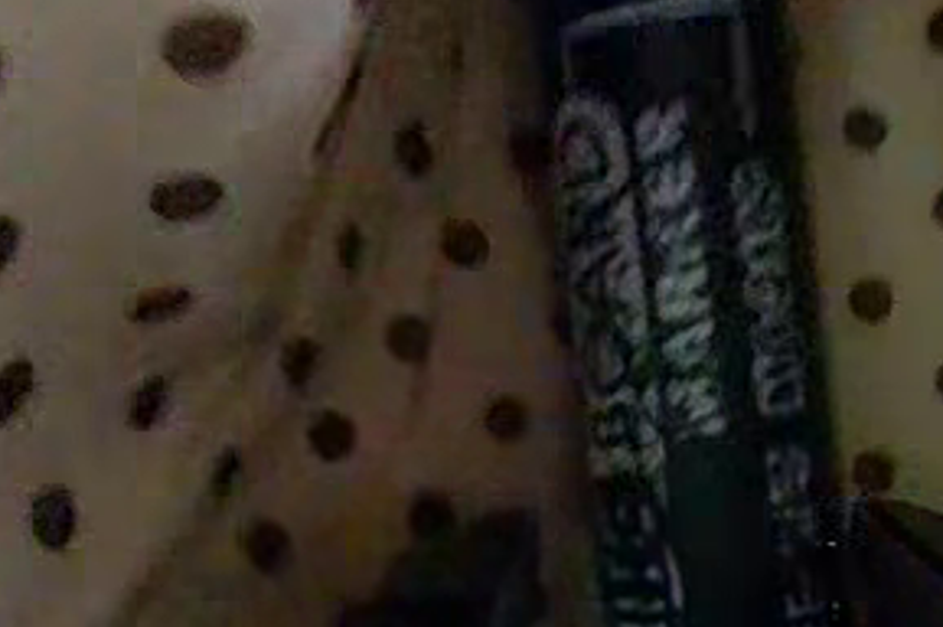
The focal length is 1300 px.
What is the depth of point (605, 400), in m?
0.098
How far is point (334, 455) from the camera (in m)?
0.105
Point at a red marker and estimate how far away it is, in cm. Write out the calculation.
Location: (686, 481)
Opposite edges: (588, 417), (825, 393)
Apparent span = sqrt((825 - 588)**2 + (417 - 393)**2) = 238 px
Physical span ~ 1.8 cm
Depth = focal length * physical span / apparent span = 1300 * 1.8 / 238 = 9.8 cm
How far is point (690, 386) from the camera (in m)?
0.097
